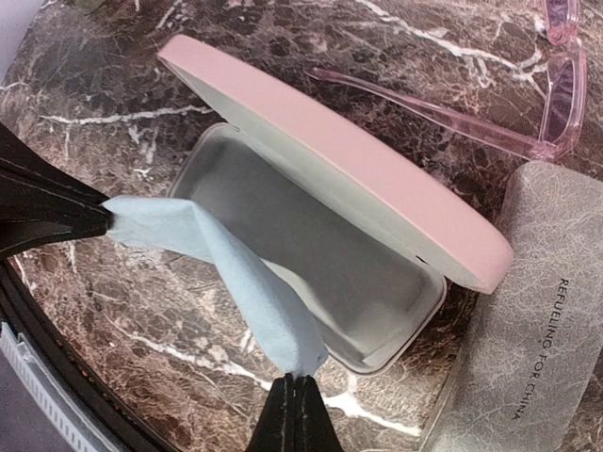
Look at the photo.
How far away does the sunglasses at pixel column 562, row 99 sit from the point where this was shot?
I'd say 13.4 centimeters.
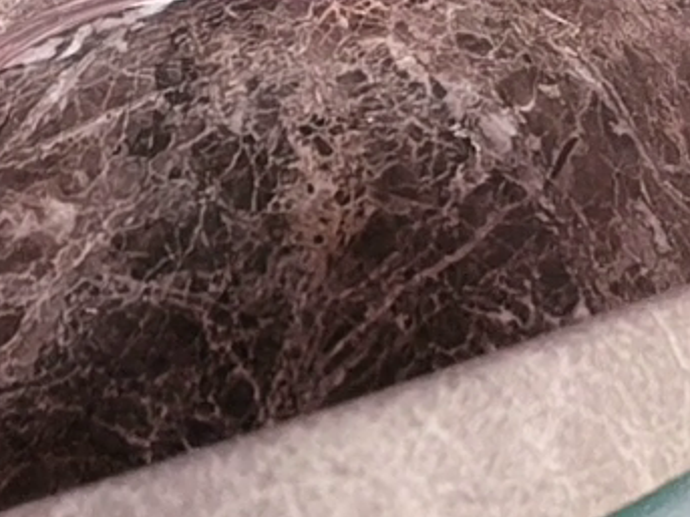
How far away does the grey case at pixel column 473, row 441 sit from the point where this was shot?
I'd say 5.4 centimeters.
